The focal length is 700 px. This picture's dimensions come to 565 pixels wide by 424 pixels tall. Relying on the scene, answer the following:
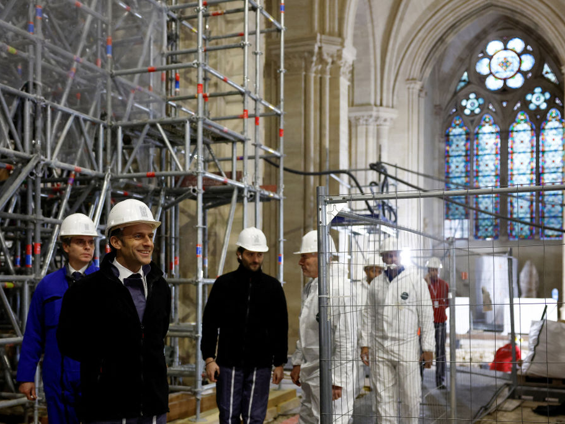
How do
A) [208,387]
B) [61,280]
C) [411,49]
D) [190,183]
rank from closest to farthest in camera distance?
1. [61,280]
2. [208,387]
3. [190,183]
4. [411,49]

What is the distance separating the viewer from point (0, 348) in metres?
6.89

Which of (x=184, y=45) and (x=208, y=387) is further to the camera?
(x=184, y=45)

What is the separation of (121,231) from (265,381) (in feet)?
7.17

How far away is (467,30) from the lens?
1138 inches

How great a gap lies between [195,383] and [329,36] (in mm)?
9112

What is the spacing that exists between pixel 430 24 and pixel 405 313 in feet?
60.2

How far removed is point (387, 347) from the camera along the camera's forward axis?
655 cm

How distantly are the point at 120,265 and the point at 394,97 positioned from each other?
63.5ft

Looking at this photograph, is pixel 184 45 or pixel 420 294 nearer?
pixel 420 294

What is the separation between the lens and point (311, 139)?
14.3 meters

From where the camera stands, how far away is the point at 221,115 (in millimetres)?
10246

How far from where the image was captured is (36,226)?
678 cm

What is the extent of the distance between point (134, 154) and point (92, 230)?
3.07 m

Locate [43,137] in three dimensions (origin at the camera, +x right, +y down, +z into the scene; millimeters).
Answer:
(-2471, -768, 7193)

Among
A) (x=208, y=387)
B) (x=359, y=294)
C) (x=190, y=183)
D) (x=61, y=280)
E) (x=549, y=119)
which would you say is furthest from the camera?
(x=549, y=119)

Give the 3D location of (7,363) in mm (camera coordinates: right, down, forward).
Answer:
(-2706, 1487, 6849)

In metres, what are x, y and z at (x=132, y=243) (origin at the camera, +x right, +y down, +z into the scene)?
(-0.74, 0.16, 3.46)

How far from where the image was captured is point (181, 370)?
8050 mm

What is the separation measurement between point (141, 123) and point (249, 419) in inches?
153

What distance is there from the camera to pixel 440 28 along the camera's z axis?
2338 cm

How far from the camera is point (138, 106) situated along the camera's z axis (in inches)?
330

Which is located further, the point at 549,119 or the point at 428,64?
the point at 549,119
